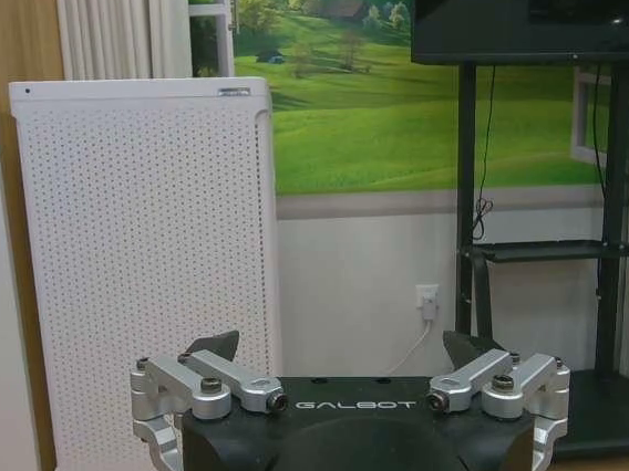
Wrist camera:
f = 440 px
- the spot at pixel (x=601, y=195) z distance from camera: 5.1 ft.
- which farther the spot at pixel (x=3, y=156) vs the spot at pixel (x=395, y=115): The spot at pixel (x=395, y=115).
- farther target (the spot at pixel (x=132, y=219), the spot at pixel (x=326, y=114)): The spot at pixel (x=326, y=114).
